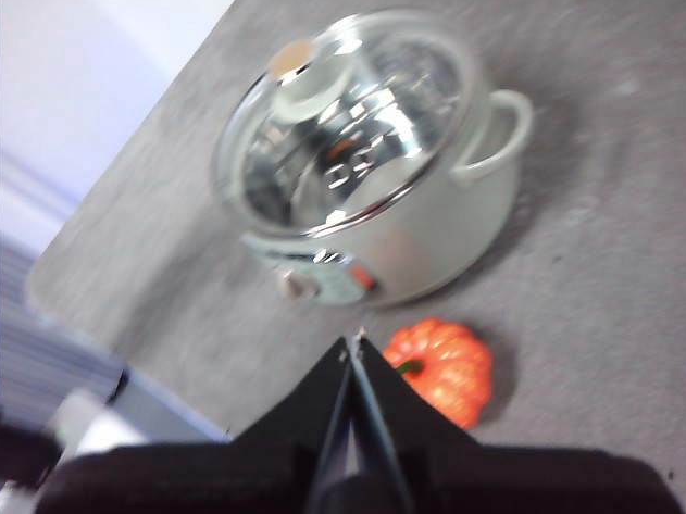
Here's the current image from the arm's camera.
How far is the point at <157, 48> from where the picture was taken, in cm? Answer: 126.6
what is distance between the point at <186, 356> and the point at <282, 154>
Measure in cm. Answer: 23.9
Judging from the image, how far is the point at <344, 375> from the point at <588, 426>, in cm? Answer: 28.0
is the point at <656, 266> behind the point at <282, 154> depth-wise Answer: no
